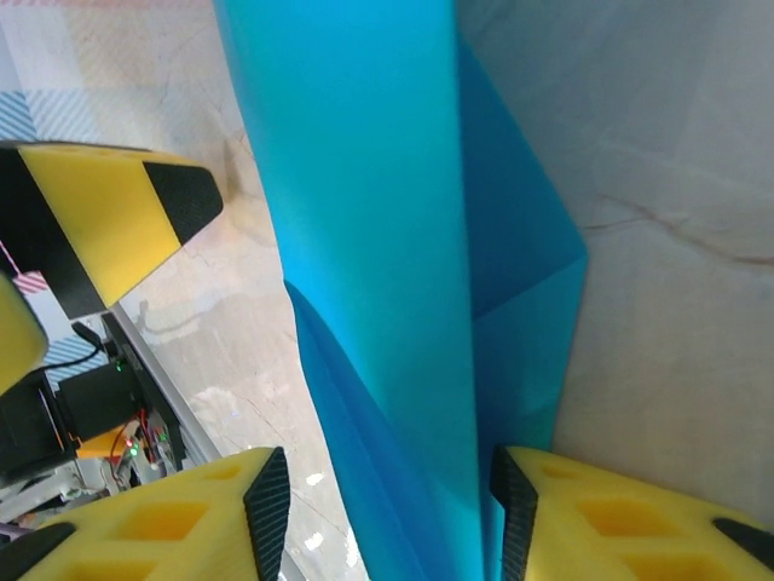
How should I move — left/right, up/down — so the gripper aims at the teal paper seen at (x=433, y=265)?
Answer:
0.8 cm right and 3.8 cm up
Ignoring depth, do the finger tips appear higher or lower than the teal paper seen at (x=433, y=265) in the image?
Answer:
lower
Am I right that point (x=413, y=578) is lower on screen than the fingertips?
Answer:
yes
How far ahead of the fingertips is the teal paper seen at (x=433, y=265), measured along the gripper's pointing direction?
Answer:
around 1.4 cm
